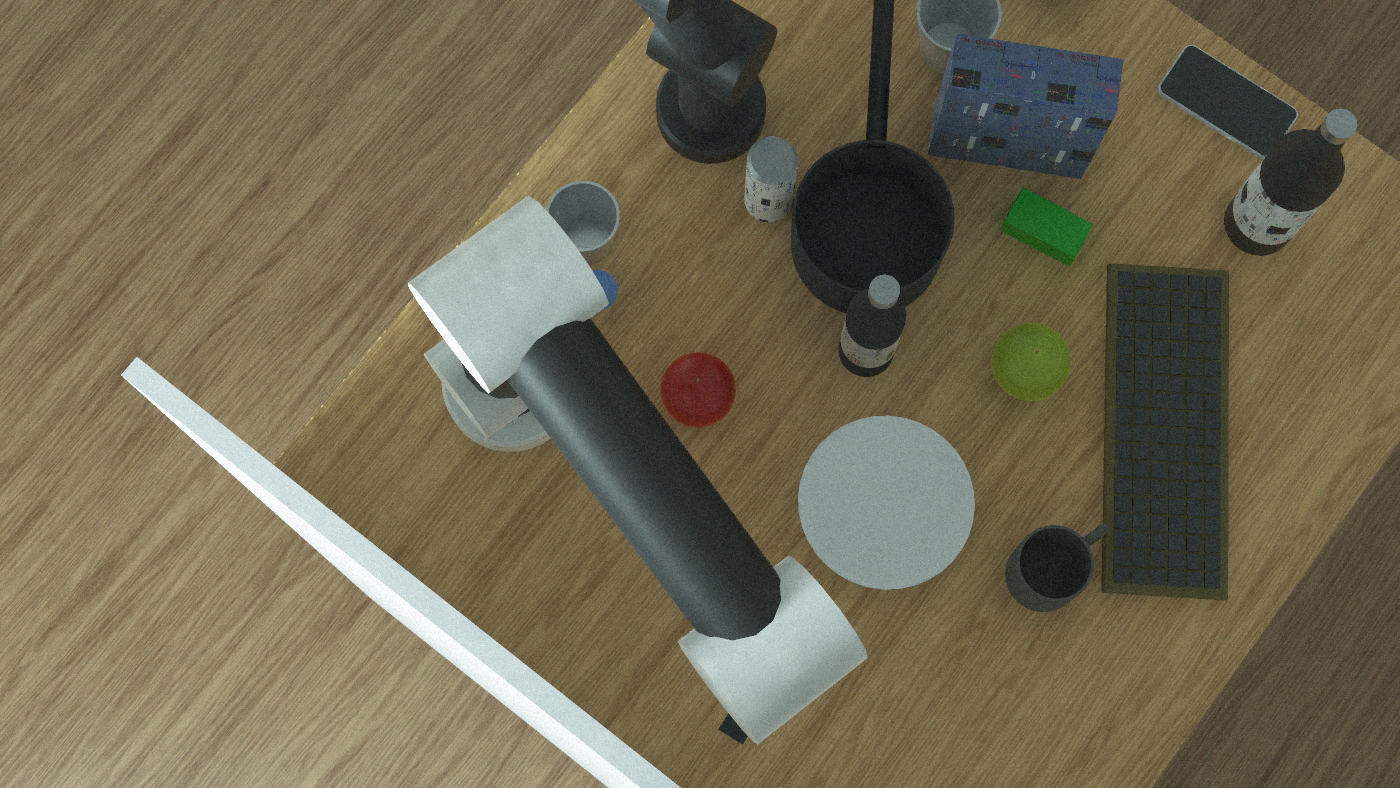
Distance of the bottle located at (1289, 185) from the lens?
2.07m
Say the depth of the cup located at (951, 21).
2.31m
Camera-to-keyboard located at (1166, 432) range?
2.19m
How far into the scene is the point at (1154, 311), counting from the camera?
2.23m
what is distance of the mug located at (1051, 567) to the camera
2.17m
From the camera, how far is the point at (305, 75)?
3.23m
